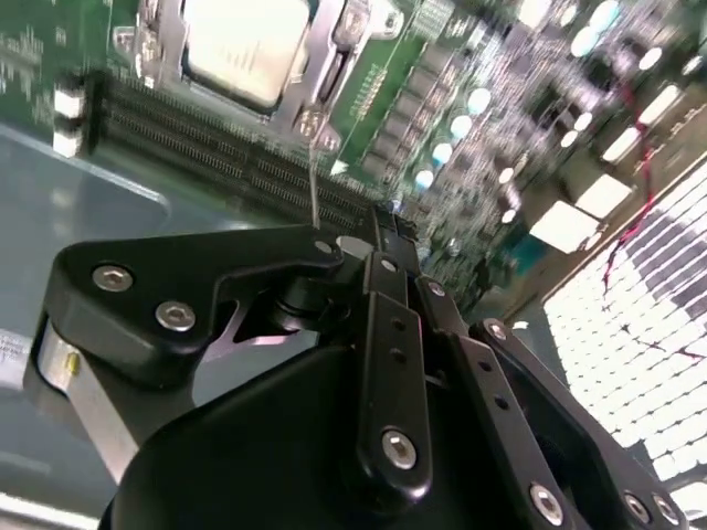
Compared with the spot at pixel [262, 290], is the spot at pixel [664, 239] farther from the camera? -> Yes
Need the farther of the spot at pixel [302, 188] and the spot at pixel [128, 20] from the camera. -> The spot at pixel [302, 188]
Which one is deeper in the image, the spot at pixel [183, 103] or the spot at pixel [476, 236]? -> The spot at pixel [476, 236]
distance the spot at pixel [476, 236] and the spot at pixel [55, 21]
(in cm) -> 20.9 centimeters
dist the spot at pixel [262, 290] to the spot at pixel [302, 188]? (in cm) -> 12.4 centimeters
Using depth, how far is the spot at pixel [183, 103] from the spot at pixel [664, 239]? (in cm) -> 19.9 centimeters
